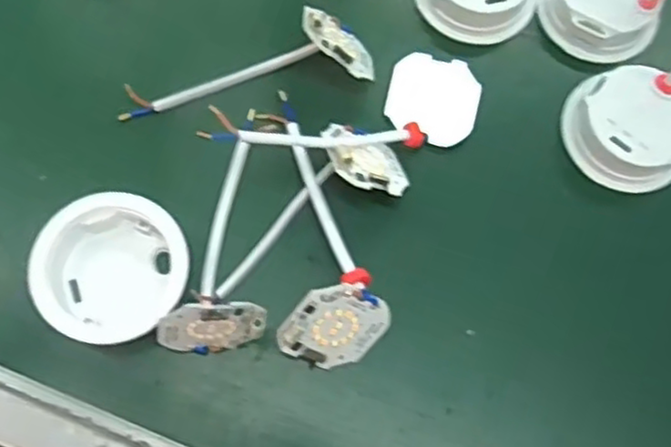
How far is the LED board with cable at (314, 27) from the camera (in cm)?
37.1
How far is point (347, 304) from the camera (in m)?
0.32
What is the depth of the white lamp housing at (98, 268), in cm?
34.3
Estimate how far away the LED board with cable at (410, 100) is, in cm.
35.6
